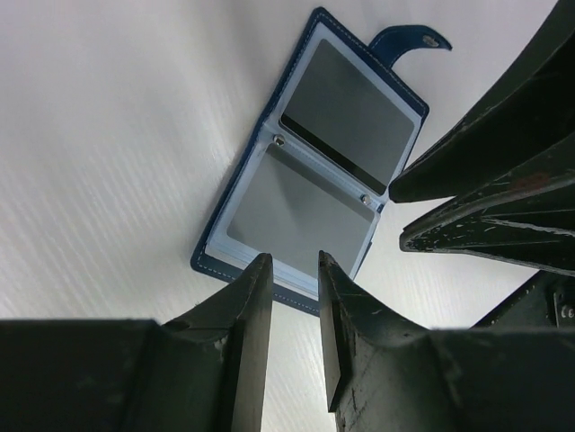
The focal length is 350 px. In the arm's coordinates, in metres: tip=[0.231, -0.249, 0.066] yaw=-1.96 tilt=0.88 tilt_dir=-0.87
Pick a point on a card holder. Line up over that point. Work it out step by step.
Card holder: pixel (338, 126)
Spot straight below the gripper: (255, 244)
Error right in the picture ≈ 0.051 m
Error up in the picture ≈ 0.064 m
Picture right, in the arm's axes = (cos(yaw), sin(yaw)) = (cos(-1.96), sin(-1.96)) = (-0.379, -0.925)
Picture up, in the arm's axes = (-sin(yaw), cos(yaw)) = (0.925, -0.379)
Move = error right * picture right + error up * picture up = 0.051 * (-0.379, -0.925) + 0.064 * (0.925, -0.379) = (0.040, -0.071) m
New position = tip + move = (0.231, -0.249) + (0.040, -0.071) = (0.271, -0.320) m
Length of the move = sqrt(0.040^2 + (-0.071)^2) = 0.081 m
Already lined up (within 0.02 m)? 0.081 >= 0.02, so no
